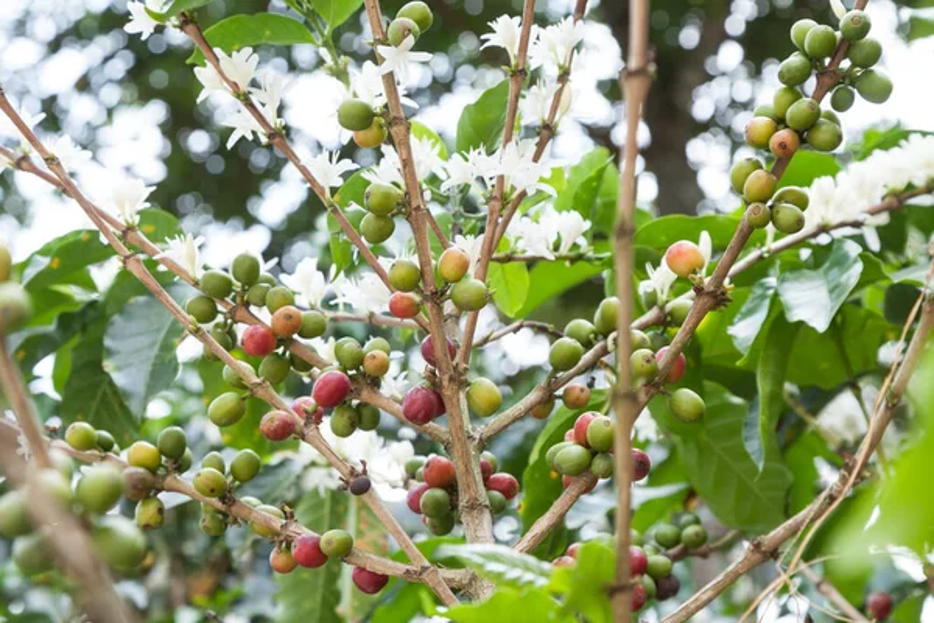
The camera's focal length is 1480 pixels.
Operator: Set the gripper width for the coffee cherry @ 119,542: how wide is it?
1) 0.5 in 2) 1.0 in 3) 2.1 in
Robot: 1) 0.5 in
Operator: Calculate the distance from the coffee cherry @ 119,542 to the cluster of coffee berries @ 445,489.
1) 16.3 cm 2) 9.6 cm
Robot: 1) 16.3 cm
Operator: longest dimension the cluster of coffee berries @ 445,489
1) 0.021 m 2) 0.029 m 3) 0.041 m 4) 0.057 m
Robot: 3) 0.041 m
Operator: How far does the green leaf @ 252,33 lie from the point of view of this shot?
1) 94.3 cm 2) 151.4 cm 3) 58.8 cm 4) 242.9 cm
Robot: 3) 58.8 cm
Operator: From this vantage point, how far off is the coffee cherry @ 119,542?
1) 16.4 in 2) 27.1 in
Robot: 1) 16.4 in
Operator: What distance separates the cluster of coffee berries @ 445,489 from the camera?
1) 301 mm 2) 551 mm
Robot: 2) 551 mm
